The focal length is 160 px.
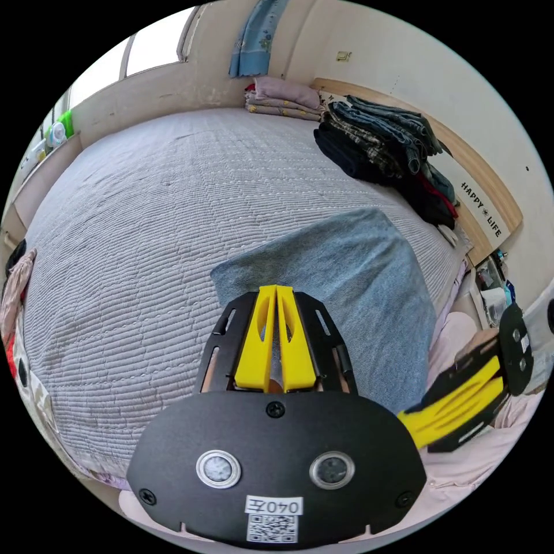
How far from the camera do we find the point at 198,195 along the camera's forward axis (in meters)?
0.287

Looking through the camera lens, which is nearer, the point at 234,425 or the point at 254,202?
the point at 234,425

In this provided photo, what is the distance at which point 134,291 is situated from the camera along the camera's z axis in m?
0.173

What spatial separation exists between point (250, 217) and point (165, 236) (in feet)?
0.503

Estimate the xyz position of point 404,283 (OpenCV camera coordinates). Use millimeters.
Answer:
(191, 2, 208)

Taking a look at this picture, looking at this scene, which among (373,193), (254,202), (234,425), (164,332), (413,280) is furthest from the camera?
(373,193)

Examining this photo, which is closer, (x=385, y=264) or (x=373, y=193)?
(x=385, y=264)

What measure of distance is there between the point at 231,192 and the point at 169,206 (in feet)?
0.437

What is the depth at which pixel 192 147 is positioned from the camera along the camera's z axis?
1.346ft

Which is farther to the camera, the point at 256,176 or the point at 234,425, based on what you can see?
the point at 256,176

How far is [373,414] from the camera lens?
0.041 meters

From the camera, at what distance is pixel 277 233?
0.275 m

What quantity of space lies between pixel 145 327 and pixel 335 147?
79.0 centimetres

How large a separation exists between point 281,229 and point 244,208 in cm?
8.5

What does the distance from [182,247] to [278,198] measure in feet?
0.729

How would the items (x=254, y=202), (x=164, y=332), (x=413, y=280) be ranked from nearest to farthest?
(x=164, y=332)
(x=413, y=280)
(x=254, y=202)

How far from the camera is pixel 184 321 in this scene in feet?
0.575

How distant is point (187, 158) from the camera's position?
36.7 cm

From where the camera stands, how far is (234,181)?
33.3cm

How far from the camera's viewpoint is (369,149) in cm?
42.7

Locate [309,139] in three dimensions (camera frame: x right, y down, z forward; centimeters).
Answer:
(15.0, -74.7, 65.2)

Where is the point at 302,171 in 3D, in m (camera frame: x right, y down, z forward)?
(0.068, -0.341, 0.429)

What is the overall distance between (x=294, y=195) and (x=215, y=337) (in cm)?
36.2
